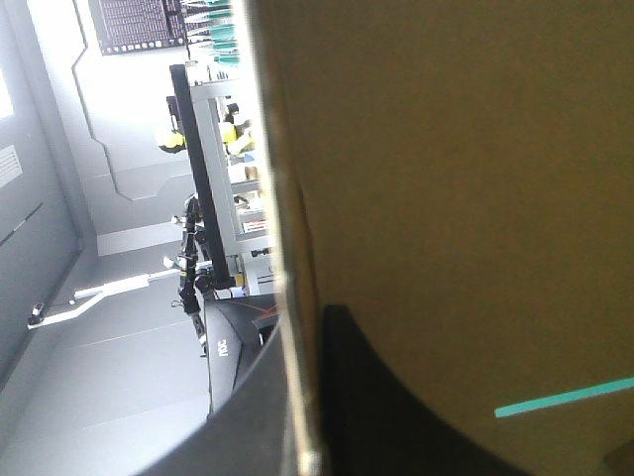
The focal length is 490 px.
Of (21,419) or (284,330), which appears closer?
(284,330)

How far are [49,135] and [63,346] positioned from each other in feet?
5.035

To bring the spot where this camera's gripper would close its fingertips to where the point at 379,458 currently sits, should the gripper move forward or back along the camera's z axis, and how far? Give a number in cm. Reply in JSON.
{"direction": "back", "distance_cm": 5.9}

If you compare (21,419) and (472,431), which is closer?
(472,431)

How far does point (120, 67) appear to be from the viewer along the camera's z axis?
12.184 feet

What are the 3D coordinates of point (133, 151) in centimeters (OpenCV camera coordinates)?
(-136.6, -47.5, 374.1)

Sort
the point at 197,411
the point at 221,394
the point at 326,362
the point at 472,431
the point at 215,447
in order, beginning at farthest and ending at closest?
the point at 197,411 > the point at 221,394 > the point at 472,431 > the point at 326,362 > the point at 215,447

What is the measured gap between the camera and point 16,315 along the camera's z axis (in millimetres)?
2869

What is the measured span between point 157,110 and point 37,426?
2272mm

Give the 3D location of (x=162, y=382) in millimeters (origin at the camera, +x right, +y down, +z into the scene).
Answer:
(-823, 926, 2708)

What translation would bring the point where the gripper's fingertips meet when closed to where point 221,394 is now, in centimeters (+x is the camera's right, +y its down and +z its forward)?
(-19.0, 34.1, 89.5)

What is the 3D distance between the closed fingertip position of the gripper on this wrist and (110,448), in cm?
265.4

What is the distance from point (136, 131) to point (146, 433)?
2.219 m

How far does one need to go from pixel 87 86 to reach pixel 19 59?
1.491 ft

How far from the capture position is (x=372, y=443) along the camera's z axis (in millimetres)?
65

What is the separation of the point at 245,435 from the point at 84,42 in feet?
13.658

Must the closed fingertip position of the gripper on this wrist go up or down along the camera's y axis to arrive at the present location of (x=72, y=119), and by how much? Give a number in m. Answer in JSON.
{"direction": "up", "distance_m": 0.723}

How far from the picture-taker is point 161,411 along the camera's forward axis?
252.8cm

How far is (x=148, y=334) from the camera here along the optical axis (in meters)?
3.080

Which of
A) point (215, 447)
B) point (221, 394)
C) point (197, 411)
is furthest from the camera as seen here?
point (197, 411)

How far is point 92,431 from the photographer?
2440 millimetres

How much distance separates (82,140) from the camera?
3654mm

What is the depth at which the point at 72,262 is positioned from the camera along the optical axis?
11.683 ft

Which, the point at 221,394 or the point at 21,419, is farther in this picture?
the point at 21,419

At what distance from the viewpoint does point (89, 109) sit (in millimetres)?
3650

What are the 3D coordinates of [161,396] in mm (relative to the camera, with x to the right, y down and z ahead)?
(-801, 969, 2619)

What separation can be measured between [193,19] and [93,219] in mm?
1938
